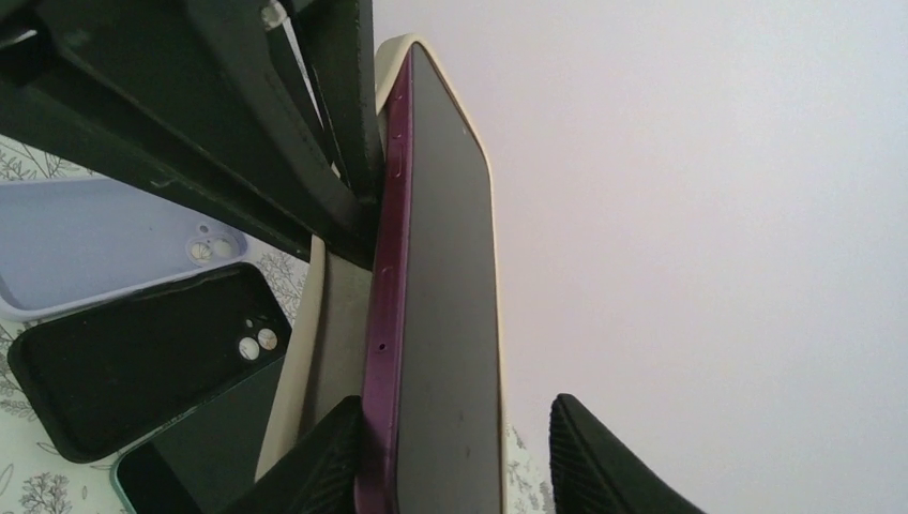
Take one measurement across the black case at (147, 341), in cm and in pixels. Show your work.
Real size: about 7.8 cm
Edge pixels: (124, 298), (186, 411)
Size in the image = sqrt((186 - 124)^2 + (411 - 298)^2) = 129 px
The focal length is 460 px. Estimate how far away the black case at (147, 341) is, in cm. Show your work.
Distance = focal length * real size / size in the image = 460 * 7.8 / 129 = 27.8 cm
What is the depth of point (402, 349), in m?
0.089
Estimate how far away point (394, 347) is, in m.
0.089
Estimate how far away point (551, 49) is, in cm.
40.8
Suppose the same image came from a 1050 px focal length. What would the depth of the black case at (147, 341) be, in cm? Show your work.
Distance = focal length * real size / size in the image = 1050 * 7.8 / 129 = 63.5 cm
